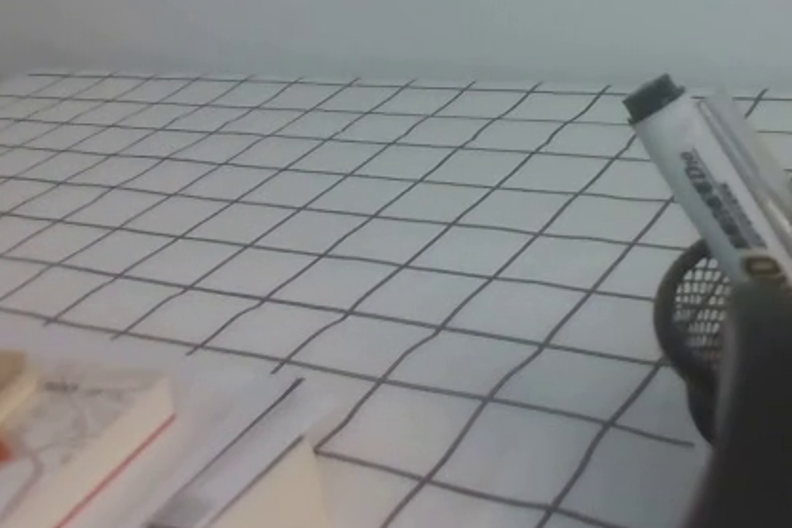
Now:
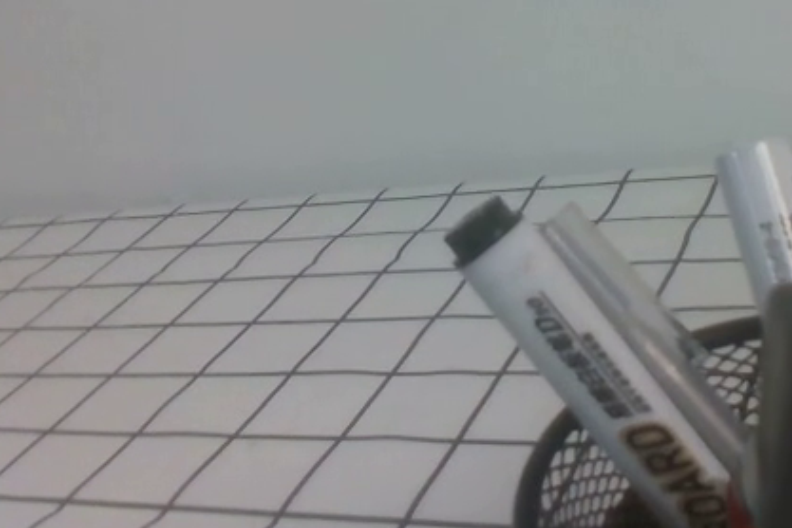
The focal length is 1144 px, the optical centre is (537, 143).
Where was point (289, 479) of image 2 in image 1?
[449, 303]
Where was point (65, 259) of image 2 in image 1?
[257, 110]
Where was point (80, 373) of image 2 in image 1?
[274, 204]
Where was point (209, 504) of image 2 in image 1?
[383, 313]
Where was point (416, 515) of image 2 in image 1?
[554, 342]
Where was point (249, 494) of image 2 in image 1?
[416, 310]
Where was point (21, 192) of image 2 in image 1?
[221, 49]
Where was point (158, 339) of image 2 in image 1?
[339, 184]
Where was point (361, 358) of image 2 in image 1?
[512, 219]
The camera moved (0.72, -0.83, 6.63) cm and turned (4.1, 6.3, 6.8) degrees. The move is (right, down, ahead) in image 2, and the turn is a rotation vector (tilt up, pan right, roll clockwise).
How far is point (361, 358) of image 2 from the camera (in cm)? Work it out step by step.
In image 1: (512, 219)
Lens distortion: small
Corrected for the turn = (512, 219) rotated by (-4.1, -6.3, -6.8) degrees = (399, 313)
Shift in y = 313 − 358 = -45 px
Pixels from centre = 313 − 143 = 170 px
Depth = (focal length × move down − pixels from centre × move ahead) ÷ shift = (1144 × (-0.83) − 170 × 6.63) ÷ (-45) = (-949.52 − 1127.1) ÷ (-45) = -2076.62 ÷ (-45) = 46.1 cm
